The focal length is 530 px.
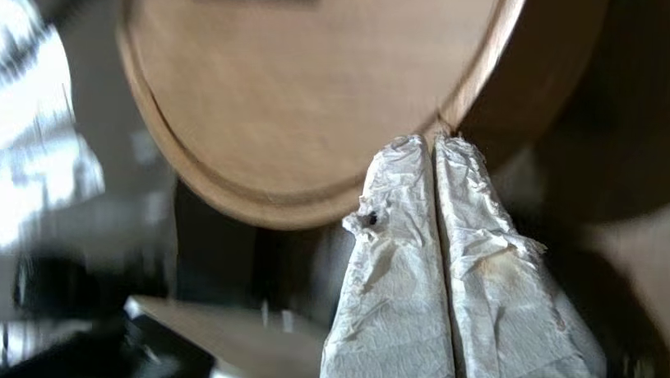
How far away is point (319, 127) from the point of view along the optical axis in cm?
34.5

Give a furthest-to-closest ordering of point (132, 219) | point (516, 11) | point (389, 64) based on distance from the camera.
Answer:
point (132, 219)
point (389, 64)
point (516, 11)

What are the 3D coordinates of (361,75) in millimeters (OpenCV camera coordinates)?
(16, -68, 318)

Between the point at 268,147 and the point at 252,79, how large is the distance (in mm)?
50

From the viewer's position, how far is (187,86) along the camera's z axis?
0.439 meters

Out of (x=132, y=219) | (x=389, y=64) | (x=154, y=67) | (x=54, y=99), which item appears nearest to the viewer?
(x=389, y=64)

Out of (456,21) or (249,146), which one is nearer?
(456,21)

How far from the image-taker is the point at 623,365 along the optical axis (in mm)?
595

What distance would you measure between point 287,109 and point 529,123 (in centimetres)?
16.4

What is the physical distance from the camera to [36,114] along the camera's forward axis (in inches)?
28.88

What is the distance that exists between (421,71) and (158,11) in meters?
0.268

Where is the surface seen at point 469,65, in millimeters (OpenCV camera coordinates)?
(69, -64, 267)

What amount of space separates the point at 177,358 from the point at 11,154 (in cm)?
53.2

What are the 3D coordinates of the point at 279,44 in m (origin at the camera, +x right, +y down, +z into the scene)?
(-0.038, -0.098, 0.363)

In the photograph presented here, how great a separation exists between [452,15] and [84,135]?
663 millimetres

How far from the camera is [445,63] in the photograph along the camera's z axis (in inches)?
10.93

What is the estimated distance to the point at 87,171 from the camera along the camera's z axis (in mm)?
801

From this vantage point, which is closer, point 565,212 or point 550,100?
point 550,100

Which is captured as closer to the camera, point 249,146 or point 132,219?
point 249,146

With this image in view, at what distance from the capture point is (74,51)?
0.739 m

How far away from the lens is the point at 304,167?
358mm

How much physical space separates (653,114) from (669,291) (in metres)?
0.265

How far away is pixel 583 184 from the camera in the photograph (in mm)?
797
